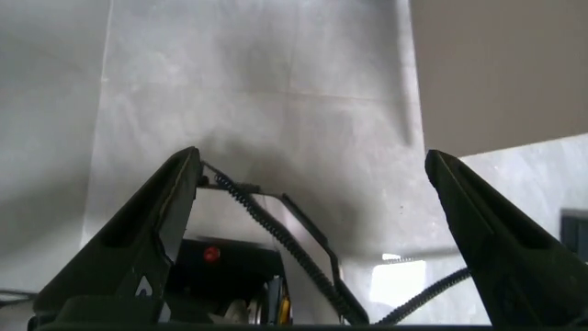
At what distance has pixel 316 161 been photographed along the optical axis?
775mm

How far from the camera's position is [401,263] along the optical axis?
2.387 feet

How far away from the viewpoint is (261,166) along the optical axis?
0.80m

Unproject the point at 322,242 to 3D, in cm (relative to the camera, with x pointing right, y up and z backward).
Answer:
(5.2, -14.2, -54.2)

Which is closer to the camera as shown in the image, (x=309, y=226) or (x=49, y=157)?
(x=309, y=226)

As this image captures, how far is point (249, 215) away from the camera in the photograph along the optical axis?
1.760 feet

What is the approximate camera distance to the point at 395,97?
29.65 inches

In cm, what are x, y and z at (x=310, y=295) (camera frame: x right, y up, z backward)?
(2.8, -23.0, -52.2)

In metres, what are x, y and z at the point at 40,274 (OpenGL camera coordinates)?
(-0.657, -0.289, -0.772)

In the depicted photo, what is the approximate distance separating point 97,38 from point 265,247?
773 millimetres

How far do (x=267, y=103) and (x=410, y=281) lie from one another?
0.57 metres

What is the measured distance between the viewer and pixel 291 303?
0.52 m

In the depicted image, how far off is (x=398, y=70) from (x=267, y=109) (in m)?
0.35

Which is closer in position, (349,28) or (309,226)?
(309,226)

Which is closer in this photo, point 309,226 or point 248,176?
point 309,226

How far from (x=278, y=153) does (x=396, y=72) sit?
361 millimetres

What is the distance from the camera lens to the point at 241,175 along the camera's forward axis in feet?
2.64

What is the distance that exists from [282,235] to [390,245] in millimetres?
338

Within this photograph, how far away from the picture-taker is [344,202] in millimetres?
758

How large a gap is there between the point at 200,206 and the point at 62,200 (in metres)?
0.52

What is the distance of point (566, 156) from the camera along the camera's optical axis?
2.246ft
